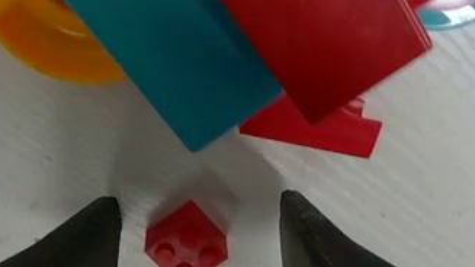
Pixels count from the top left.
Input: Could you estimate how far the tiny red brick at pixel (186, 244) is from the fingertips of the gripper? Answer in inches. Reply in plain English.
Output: roughly 0.4 in
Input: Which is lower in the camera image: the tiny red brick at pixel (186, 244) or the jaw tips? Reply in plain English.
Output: The tiny red brick at pixel (186, 244) is lower in the camera image.
